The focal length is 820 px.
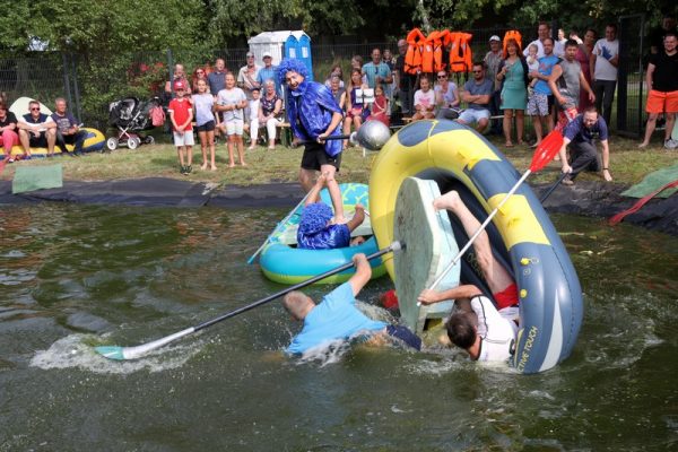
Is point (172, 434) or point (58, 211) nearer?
point (172, 434)

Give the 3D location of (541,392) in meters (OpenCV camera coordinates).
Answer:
(1.20, 0.98, 4.82)

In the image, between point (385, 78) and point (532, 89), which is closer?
point (532, 89)

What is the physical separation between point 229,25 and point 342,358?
19.4 meters

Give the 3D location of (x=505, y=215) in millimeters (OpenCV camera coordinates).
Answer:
(1036, -67, 5082)

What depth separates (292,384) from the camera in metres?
5.16

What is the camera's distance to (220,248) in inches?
336

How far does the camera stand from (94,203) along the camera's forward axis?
1127 cm

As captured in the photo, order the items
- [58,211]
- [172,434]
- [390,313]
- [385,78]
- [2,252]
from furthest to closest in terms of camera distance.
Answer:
[385,78]
[58,211]
[2,252]
[390,313]
[172,434]

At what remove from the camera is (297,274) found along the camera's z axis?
7.04m

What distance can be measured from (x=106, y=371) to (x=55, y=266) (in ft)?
9.83

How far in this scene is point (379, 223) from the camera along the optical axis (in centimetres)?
654

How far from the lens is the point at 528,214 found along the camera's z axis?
16.6ft

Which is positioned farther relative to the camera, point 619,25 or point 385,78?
point 385,78

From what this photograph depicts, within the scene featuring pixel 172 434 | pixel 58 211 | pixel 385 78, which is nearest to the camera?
pixel 172 434

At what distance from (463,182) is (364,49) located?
52.3 feet

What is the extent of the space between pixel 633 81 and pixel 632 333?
9.33m

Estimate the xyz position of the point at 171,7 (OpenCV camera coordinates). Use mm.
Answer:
(-3922, -5111, 19109)

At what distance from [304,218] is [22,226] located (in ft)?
14.7

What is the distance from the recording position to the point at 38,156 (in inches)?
564

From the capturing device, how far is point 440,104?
1307cm

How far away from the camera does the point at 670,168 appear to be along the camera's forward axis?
9281 mm

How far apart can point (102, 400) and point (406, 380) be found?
6.16 feet
